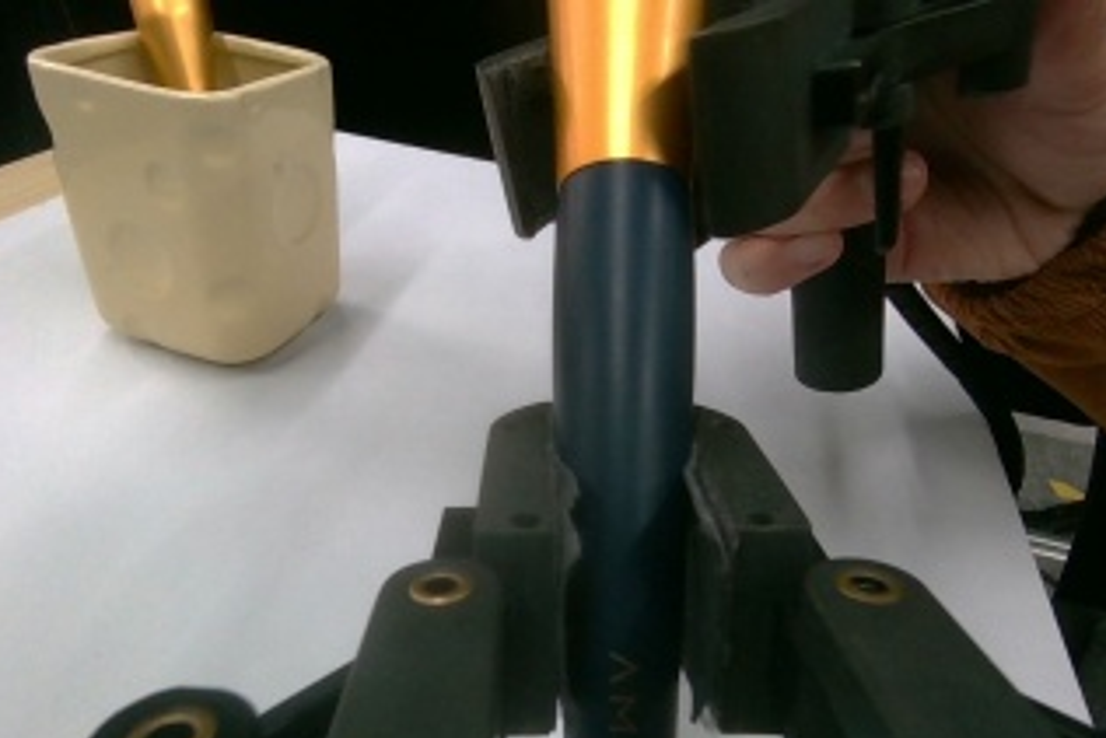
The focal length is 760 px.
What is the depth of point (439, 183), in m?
0.496
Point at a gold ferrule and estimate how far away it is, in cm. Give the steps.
Location: (166, 43)
Edges: (145, 45), (208, 45)
Size in the image = 208 - 145 = 63 px
True size ≈ 2.3 cm
Depth = focal length × true size / size in the image = 760 × 2.3 / 63 = 27.7 cm
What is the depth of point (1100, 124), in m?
0.182
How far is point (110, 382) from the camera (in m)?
0.291
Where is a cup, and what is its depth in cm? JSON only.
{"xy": [197, 169], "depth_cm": 25.2}
